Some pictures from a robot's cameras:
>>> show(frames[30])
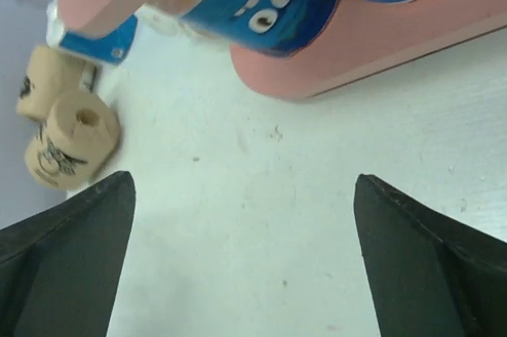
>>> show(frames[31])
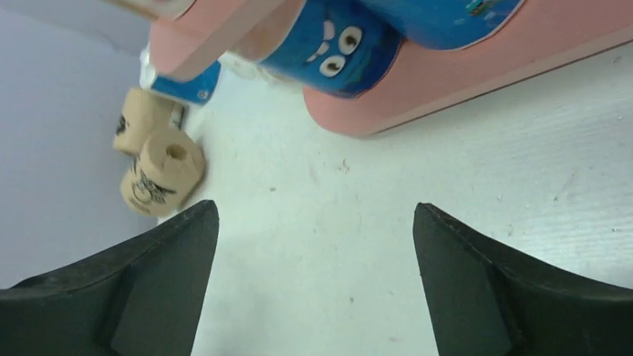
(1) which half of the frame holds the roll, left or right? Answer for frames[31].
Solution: Left
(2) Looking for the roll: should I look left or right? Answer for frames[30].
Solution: Left
